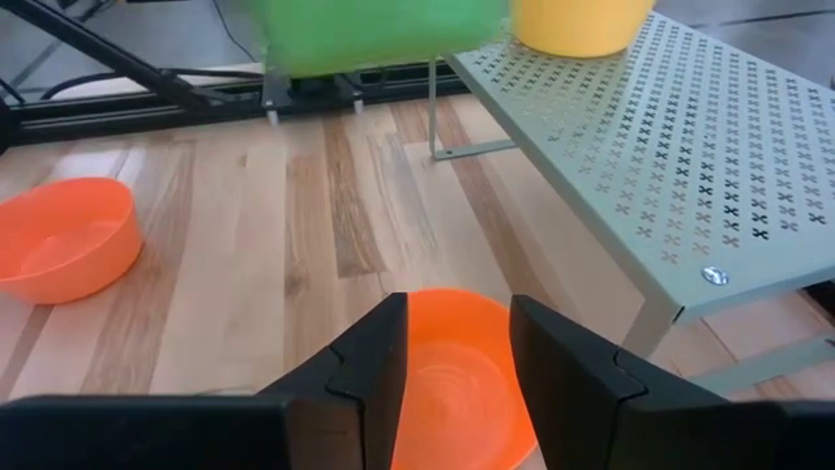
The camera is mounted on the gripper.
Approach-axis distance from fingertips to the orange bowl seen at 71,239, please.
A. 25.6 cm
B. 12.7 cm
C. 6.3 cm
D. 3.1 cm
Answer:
A
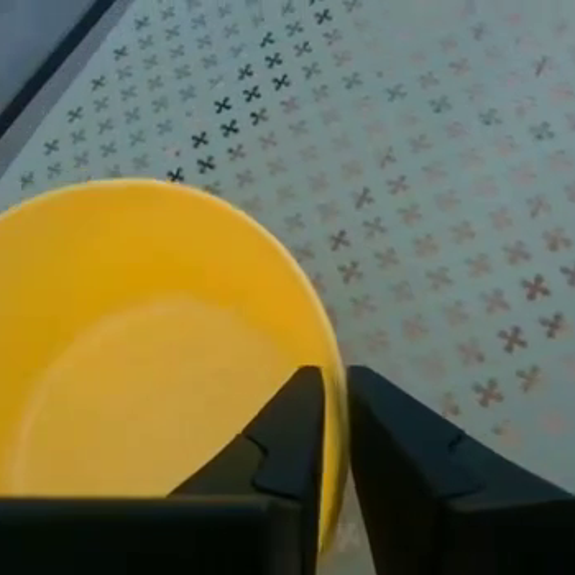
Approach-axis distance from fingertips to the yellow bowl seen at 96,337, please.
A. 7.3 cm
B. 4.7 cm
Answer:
B
